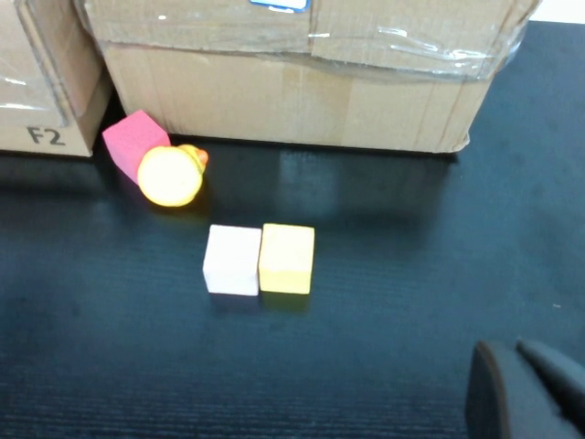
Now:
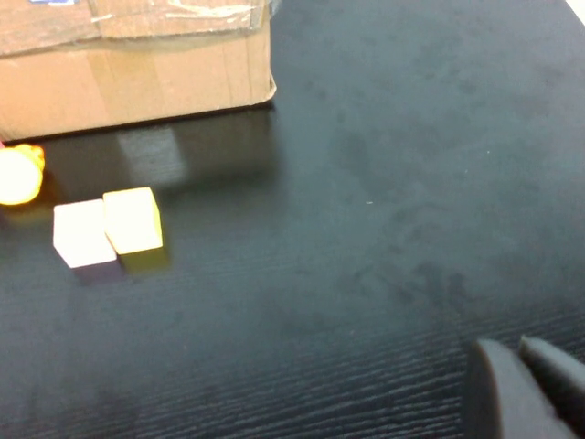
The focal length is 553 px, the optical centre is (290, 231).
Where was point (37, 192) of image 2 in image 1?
[191, 199]
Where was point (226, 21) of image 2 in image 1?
[453, 65]
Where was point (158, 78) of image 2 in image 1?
[348, 106]
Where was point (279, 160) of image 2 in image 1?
[455, 226]
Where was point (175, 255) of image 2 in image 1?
[320, 308]
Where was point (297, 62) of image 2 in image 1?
[494, 115]
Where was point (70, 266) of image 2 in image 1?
[209, 290]
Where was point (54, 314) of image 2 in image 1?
[182, 341]
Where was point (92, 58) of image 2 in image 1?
[288, 73]
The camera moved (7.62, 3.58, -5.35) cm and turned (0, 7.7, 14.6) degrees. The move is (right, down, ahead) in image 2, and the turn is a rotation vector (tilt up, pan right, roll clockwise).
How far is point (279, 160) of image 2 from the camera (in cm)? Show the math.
Match in image 1: (455, 226)
Lens distortion: small
With the camera's turn undone = (455, 226) rotated by (0, -7.7, -14.6) degrees = (371, 195)
Parallax in x = 371 - 279 = 92 px
Pixels from centre = 371 - 290 = 81 px
Depth = (focal length * move right - pixels from centre * move ahead) / parallax = (553 * 7.62 - 81 * (-5.35)) / 92 = (4213.86 - (-433.35)) / 92 = 4647.21 / 92 = 50.5 cm
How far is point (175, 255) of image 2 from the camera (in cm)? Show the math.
Match in image 1: (320, 308)
Lens distortion: small
With the camera's turn undone = (320, 308) rotated by (0, -7.7, -14.6) degrees = (265, 307)
Parallax in x = 265 - 175 = 90 px
Pixels from centre = 265 - 290 = -25 px
Depth = (focal length * move right - pixels from centre * move ahead) / parallax = (553 * 7.62 - (-25) * (-5.35)) / 90 = (4213.86 - 133.75) / 90 = 4080.11 / 90 = 45.3 cm
